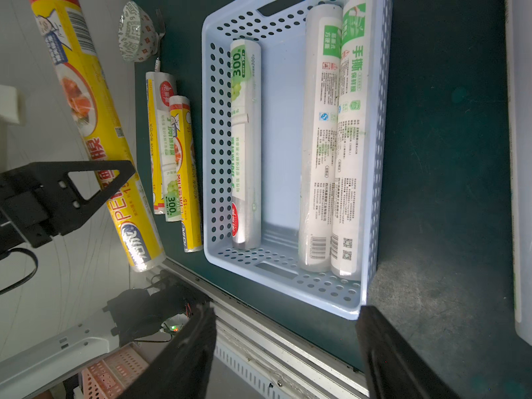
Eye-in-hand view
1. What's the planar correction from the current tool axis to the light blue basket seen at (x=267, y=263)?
left by 26 mm / down by 142 mm
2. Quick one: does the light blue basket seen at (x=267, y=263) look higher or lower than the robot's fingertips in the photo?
higher
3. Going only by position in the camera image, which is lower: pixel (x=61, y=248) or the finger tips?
the finger tips
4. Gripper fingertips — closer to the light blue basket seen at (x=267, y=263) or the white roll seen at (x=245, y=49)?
light blue basket
